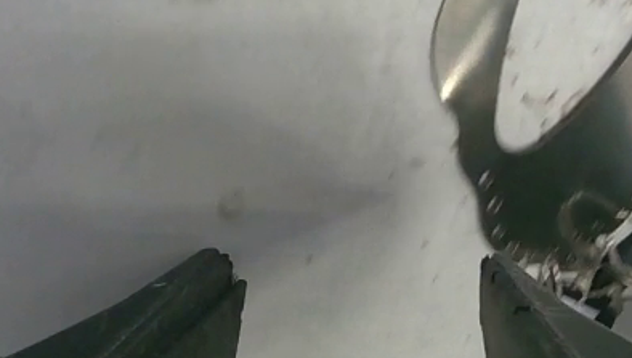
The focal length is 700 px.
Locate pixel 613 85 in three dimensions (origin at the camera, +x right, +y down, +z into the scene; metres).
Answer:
(0.086, -0.027, 0.193)

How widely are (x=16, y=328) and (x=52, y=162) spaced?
3.5 centimetres

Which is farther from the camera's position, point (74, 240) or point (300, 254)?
point (300, 254)

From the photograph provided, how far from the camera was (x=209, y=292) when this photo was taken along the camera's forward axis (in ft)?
0.409

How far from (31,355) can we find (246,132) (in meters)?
0.066

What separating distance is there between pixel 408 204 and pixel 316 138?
35 millimetres

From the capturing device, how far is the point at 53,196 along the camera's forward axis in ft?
0.431

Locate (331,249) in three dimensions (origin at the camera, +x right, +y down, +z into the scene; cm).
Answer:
(0.4, 1.7, 16.8)

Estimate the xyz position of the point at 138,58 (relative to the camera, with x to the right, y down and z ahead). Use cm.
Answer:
(-3.1, -2.1, 12.7)

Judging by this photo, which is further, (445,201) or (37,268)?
(445,201)

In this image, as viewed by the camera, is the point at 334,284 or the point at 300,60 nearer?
the point at 300,60

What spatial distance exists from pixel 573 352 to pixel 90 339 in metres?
0.064

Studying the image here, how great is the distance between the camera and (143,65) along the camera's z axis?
0.128 m

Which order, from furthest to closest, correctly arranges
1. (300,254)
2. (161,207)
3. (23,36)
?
(300,254), (161,207), (23,36)

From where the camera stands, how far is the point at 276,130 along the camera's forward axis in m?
0.148

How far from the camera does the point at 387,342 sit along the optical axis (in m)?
0.193

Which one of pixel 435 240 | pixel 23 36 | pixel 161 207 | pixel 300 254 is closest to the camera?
pixel 23 36

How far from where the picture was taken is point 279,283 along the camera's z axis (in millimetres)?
165

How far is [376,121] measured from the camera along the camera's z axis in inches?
6.24

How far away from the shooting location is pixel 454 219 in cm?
18.5

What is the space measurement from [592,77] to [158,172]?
0.121 meters

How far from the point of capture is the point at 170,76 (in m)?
0.132
